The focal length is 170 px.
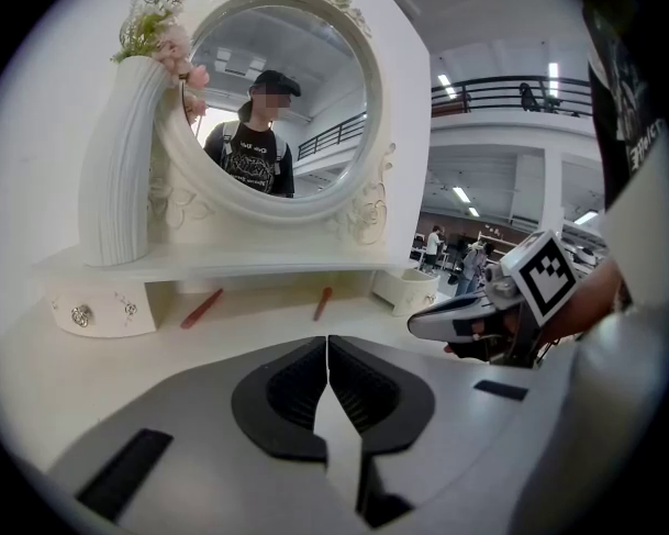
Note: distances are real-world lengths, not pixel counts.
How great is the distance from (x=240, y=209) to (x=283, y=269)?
136mm

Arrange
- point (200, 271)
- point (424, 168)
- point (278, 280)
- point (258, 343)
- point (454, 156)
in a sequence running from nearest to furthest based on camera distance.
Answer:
1. point (200, 271)
2. point (258, 343)
3. point (278, 280)
4. point (424, 168)
5. point (454, 156)

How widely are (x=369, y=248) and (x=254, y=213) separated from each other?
0.329 m

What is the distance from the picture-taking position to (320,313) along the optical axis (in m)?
0.282

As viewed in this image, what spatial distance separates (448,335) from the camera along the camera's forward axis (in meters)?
0.153

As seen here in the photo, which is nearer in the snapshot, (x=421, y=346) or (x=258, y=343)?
(x=258, y=343)

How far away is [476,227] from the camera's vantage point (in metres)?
3.742

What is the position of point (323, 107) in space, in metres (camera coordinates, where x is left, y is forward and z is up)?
(0.243, 3.183, 4.096)

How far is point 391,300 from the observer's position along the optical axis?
0.338 m

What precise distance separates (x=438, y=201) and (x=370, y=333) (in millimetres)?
5033

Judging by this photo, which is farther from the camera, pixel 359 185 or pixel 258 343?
pixel 359 185

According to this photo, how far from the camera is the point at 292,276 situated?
35.3 centimetres

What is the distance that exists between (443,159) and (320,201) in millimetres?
3460

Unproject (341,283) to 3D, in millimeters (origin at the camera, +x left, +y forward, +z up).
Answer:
(-17, 427, -43)

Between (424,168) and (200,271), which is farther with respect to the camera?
(424,168)

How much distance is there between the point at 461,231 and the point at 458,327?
5.353m

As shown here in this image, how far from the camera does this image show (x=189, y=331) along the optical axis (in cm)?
16.6

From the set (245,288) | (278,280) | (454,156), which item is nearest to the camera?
(245,288)

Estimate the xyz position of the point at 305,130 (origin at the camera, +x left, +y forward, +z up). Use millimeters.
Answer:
(767, 3739, 3824)

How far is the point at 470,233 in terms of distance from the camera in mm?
3863

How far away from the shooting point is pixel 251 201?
24.7 centimetres

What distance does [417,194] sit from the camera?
2.037 ft

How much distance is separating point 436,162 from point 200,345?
12.810ft
